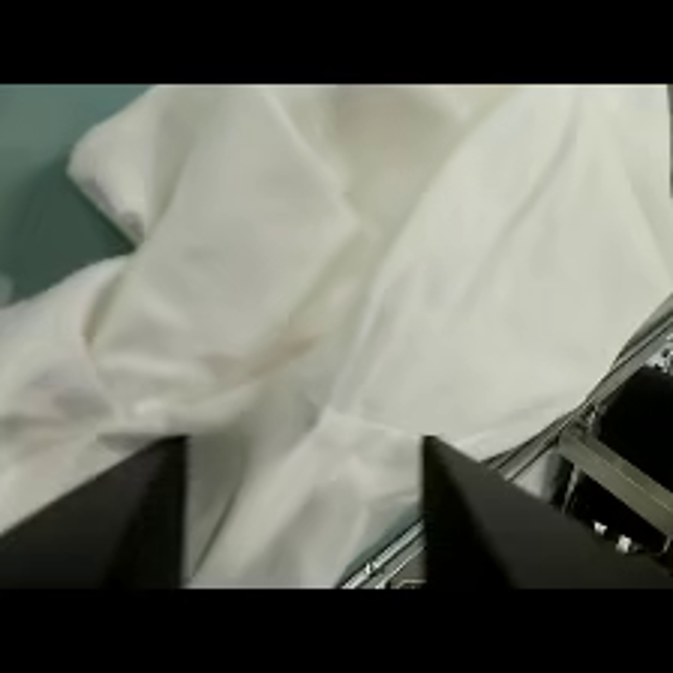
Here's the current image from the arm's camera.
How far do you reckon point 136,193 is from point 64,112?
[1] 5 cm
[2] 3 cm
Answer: [2]
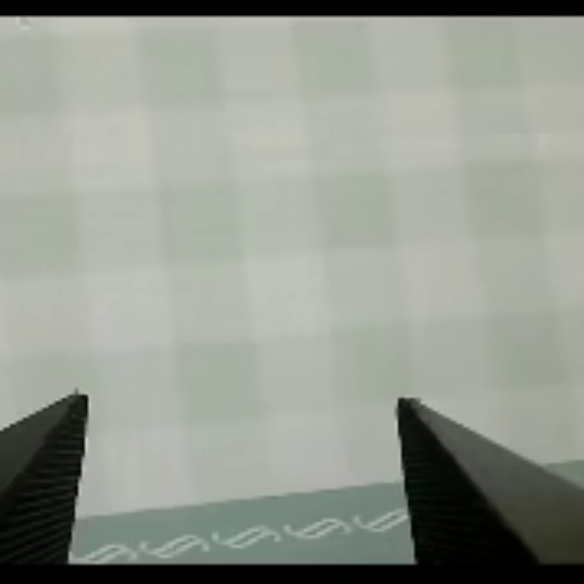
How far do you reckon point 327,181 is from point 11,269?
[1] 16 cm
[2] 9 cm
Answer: [1]
